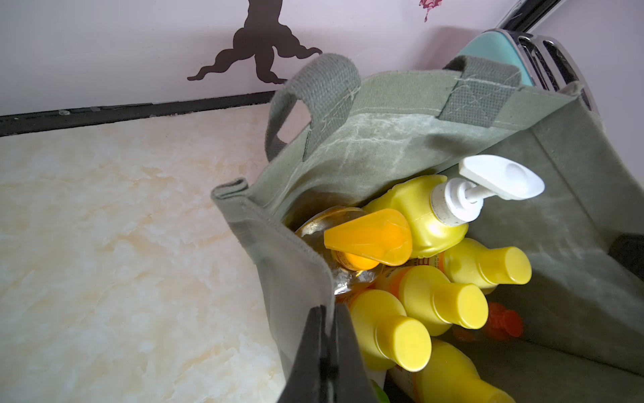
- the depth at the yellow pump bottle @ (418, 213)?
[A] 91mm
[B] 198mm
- [B] 198mm
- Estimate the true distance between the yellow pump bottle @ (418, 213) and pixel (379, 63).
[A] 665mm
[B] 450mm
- [B] 450mm
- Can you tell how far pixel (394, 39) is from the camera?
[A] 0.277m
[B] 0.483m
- [B] 0.483m
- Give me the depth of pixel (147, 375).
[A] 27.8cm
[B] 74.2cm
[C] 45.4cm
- [A] 27.8cm
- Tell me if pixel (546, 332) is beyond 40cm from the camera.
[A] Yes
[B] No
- [B] No
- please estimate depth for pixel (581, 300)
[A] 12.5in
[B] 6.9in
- [B] 6.9in
